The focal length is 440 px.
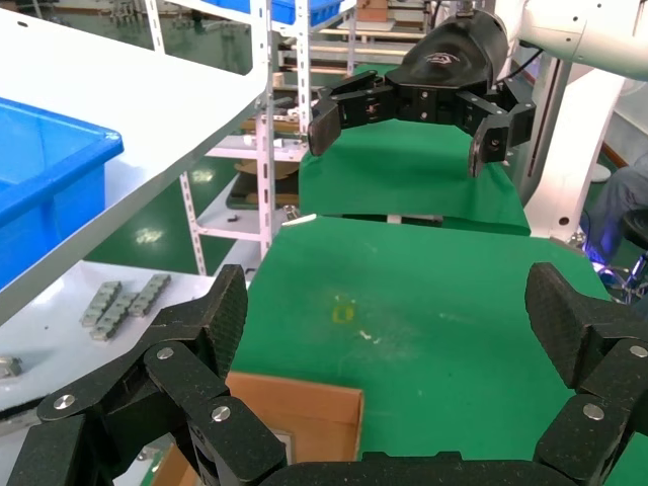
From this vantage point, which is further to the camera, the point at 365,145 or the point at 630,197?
the point at 630,197

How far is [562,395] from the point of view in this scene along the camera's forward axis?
0.557m

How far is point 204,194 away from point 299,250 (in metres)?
2.098

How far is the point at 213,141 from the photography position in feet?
1.822

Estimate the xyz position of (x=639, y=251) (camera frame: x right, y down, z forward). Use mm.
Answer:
(1841, 50, 2430)

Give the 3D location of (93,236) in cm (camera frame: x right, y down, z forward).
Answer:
(-18.2, -0.5, 36.2)

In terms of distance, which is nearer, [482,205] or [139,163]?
[139,163]

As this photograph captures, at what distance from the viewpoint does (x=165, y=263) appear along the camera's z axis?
2.242 m

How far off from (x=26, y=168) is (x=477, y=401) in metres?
0.543

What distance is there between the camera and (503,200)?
136.8cm

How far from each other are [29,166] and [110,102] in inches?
8.81

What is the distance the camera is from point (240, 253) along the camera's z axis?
7.033ft

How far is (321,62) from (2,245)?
8.936ft

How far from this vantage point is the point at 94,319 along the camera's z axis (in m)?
0.814

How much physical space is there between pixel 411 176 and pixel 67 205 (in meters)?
1.214

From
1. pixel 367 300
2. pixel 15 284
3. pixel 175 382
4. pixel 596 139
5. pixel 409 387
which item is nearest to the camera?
pixel 175 382

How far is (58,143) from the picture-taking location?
36.5 centimetres

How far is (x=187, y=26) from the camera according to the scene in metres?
6.497

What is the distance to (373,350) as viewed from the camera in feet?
2.040

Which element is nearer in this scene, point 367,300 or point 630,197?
point 367,300

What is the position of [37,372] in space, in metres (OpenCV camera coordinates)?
(-0.458, 0.208, 0.734)

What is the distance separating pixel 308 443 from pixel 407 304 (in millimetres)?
286

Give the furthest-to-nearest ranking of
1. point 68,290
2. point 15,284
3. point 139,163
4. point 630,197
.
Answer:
point 630,197 → point 68,290 → point 139,163 → point 15,284
